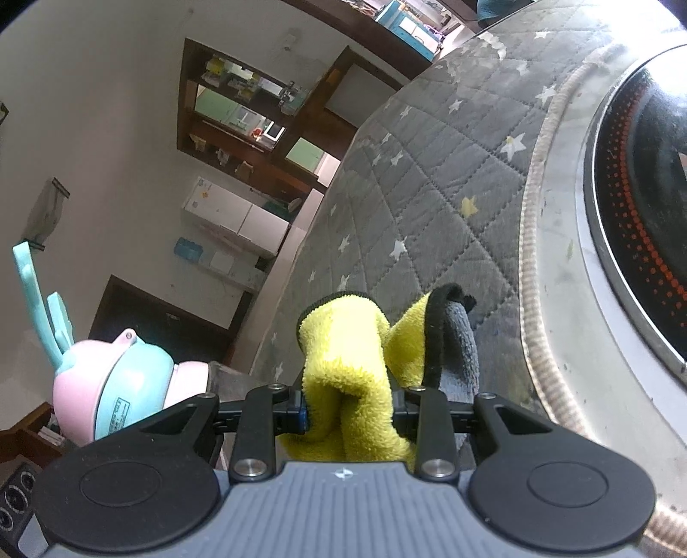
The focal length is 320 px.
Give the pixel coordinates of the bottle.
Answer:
(116, 386)

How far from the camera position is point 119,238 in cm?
331.2

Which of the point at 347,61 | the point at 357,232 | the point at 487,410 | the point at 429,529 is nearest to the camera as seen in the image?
the point at 429,529

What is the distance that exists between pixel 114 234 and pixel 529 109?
4370 millimetres

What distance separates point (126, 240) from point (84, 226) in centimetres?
64.4

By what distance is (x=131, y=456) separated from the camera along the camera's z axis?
2.06 inches

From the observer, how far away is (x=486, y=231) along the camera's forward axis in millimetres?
204

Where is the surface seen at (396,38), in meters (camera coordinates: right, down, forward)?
(0.377, -1.873, 1.699)

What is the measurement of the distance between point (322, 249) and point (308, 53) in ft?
7.997

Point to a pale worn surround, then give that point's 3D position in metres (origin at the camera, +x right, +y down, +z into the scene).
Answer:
(567, 247), at (0.123, -0.030, 0.144)

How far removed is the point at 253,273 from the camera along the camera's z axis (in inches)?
161.93

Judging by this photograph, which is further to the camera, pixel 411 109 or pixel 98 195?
pixel 98 195

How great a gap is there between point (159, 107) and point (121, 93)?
0.672 metres

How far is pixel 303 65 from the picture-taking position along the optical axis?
84.24 inches

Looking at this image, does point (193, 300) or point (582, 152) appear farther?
point (193, 300)

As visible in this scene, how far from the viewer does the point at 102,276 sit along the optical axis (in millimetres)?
3306

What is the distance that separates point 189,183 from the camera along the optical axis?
3558 millimetres

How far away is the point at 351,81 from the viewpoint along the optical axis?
201.5cm

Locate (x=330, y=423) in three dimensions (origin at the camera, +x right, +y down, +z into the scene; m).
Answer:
(-0.004, 0.040, 0.100)
